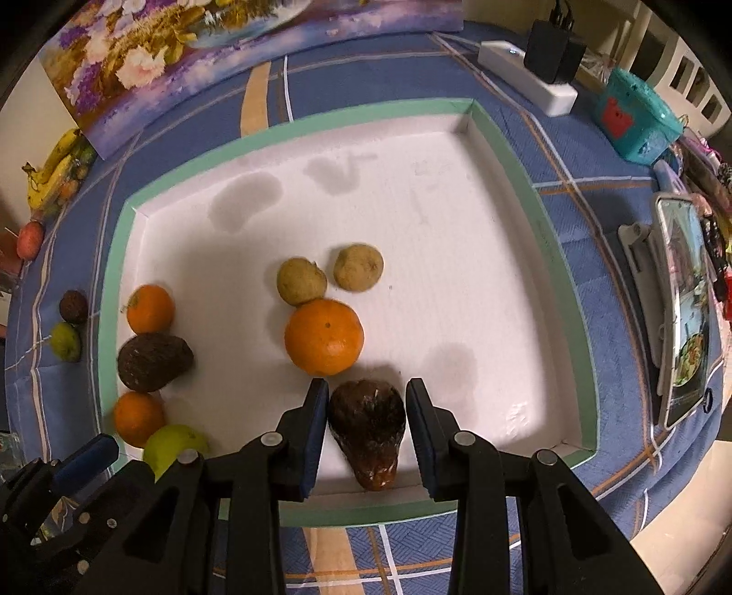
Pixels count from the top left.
Q: what is distance between the point at 159,213 and the point at 236,106
Answer in m. Just the number.
A: 0.135
Q: Quick sanity check: the point at 424,345 more than 0.2 metres out from the camera?
A: No
Q: Which of these is closer to the viewer: the point at 196,339 or the point at 159,213?
A: point at 196,339
Q: The point at 236,106 is how far from the camera (m)? Just the number.
A: 0.206
Q: How far is the point at 196,339 away from the point at 329,523 (m)? Just the number.
A: 0.130
